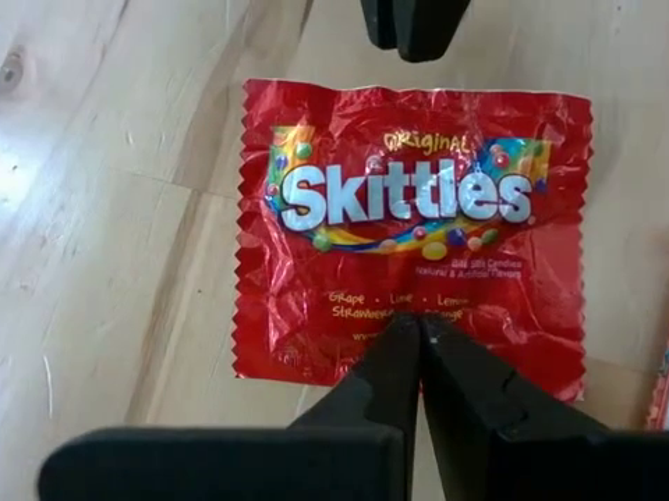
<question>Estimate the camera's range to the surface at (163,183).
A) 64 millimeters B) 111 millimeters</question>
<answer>B)</answer>
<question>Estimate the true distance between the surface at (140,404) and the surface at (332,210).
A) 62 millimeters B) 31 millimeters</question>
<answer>A)</answer>
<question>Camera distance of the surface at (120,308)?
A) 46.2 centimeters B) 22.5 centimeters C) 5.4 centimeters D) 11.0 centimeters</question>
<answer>D)</answer>
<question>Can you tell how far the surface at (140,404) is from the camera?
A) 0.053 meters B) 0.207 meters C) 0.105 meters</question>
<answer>C)</answer>
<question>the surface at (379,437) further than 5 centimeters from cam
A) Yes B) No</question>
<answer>B)</answer>
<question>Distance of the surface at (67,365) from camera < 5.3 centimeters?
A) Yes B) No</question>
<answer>B)</answer>
